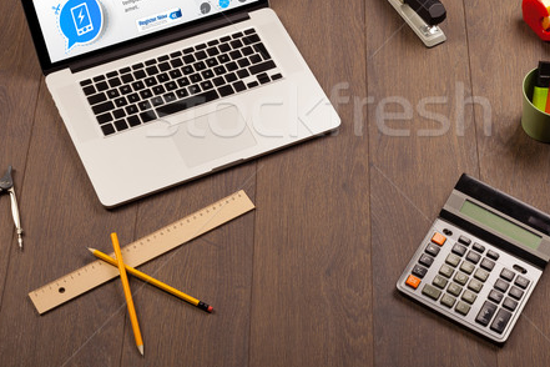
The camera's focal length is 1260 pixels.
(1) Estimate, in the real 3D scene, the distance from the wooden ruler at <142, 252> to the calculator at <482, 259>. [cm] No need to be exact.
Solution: 46 cm
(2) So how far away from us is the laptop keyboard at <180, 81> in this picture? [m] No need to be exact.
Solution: 1.84 m
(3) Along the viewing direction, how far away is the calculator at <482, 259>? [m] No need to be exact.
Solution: 1.68 m
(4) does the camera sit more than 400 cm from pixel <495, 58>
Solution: no
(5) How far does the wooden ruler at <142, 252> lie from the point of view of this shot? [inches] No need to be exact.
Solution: 67 in
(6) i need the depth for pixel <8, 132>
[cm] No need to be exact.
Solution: 184 cm
